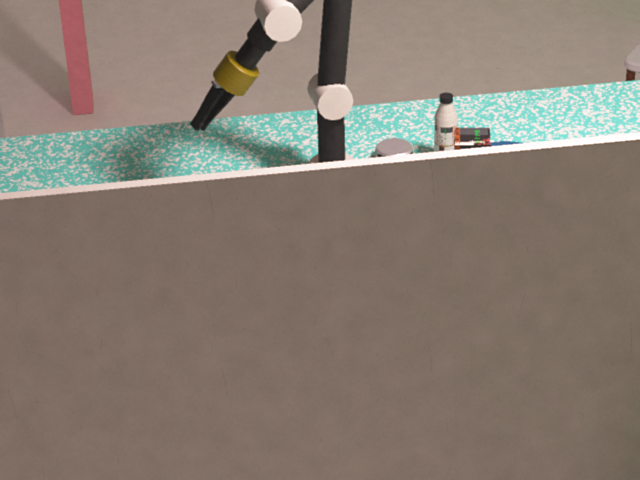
How far is pixel (435, 471) located from pixel (494, 143)? Measure in meters. Round it.
Somewhere around 0.9m.
How far is pixel (205, 424) located from the bottle near (445, 124)? Measure in meters. Round it.
Somewhere around 1.0m.
How far is pixel (90, 93) located from pixel (9, 385)? Measure in meters. Round it.
Somewhere around 3.1m.
How far is pixel (119, 385) located from pixel (440, 147)? Measure in meters. Round it.
Somewhere around 1.1m.
Who is nearer to the camera, pixel (9, 385) or the bottle near (445, 124)?
Pixel (9, 385) sits closer.
Please tell me whether pixel (435, 471) or pixel (440, 147) is farther from the camera.
It would be pixel (440, 147).
What's the depth of pixel (494, 143) in this frame? Measure in meters. Round it.
The depth is 3.5m.
Which has the lower depth value, pixel (90, 93) or pixel (119, 385)?
Pixel (119, 385) is nearer the lens.
